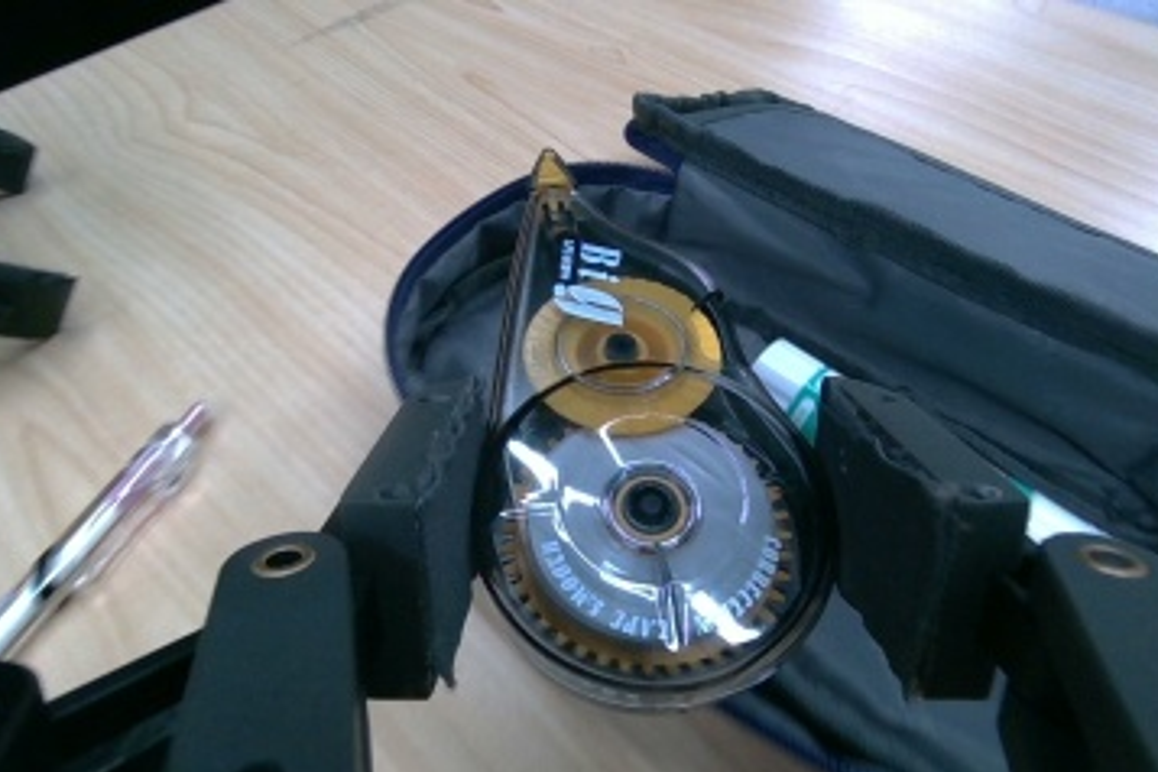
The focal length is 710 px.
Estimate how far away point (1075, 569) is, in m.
0.064
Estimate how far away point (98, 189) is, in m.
0.287
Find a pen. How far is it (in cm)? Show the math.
Position in the image: (147, 481)
Edge pixels: (69, 525), (109, 563)
Size in pixels = sqrt((109 - 69)^2 + (563 - 525)^2) = 55 px
Actual size: about 1.4 cm
Depth = focal length * actual size / size in pixels = 710 * 1.4 / 55 = 18.1 cm
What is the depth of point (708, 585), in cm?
8.9
